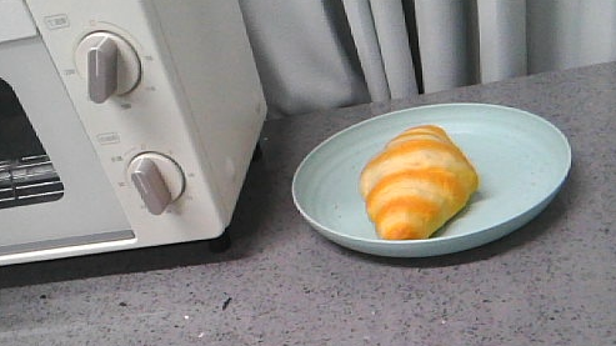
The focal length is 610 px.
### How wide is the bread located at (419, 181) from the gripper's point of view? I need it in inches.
3.1

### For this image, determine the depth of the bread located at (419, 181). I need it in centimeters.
40.5

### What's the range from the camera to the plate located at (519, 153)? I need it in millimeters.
466

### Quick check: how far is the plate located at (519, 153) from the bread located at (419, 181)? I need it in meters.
0.108

